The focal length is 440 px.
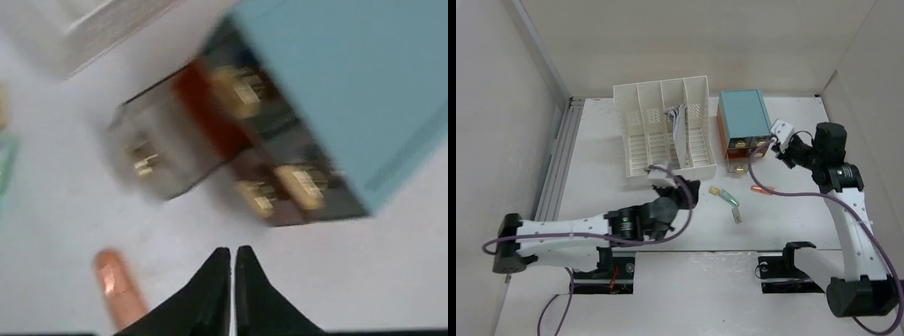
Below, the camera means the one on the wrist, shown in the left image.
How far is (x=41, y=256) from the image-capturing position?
34.7 centimetres

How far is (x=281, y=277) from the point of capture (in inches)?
16.42

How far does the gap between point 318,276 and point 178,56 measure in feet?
0.821

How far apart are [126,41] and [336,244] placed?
0.919ft

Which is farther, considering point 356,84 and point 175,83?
point 175,83

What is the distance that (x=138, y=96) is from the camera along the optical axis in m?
0.398

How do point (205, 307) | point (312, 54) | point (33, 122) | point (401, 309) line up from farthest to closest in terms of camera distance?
point (401, 309), point (33, 122), point (312, 54), point (205, 307)

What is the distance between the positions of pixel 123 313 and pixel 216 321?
11.24 inches

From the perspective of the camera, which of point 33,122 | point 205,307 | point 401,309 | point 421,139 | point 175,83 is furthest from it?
point 401,309

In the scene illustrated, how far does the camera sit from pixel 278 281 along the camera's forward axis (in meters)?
0.415

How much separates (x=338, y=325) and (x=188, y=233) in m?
0.181

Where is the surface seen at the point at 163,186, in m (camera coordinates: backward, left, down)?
(-0.392, 0.053, 0.017)

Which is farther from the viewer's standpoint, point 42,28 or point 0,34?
point 0,34

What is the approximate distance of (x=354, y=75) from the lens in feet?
0.996

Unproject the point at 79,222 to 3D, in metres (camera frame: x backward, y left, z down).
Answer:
(-0.362, 0.116, 0.044)

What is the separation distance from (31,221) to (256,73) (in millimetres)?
206

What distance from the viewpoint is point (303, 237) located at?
43.2 cm

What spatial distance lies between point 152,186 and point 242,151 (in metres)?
0.084

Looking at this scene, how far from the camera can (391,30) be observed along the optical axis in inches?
12.72

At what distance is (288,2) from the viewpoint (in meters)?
0.292

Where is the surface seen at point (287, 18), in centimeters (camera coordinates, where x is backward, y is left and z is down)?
(-29.0, -4.1, -9.6)

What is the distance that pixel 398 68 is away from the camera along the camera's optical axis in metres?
0.319

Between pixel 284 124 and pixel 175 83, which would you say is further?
pixel 175 83
